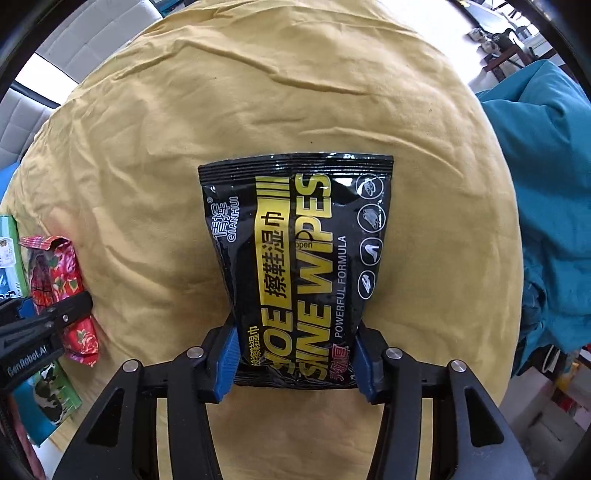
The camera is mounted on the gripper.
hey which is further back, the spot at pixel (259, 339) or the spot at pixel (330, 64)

spot at pixel (330, 64)

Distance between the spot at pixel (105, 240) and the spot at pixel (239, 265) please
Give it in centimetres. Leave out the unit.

12.8

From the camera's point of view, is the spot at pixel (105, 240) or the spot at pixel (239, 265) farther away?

spot at pixel (105, 240)

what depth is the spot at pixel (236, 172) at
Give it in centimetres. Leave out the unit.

7.4

